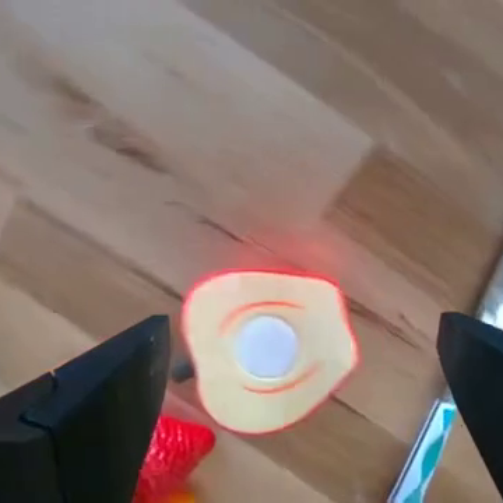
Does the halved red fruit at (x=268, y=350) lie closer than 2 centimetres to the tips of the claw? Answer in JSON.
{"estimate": false}

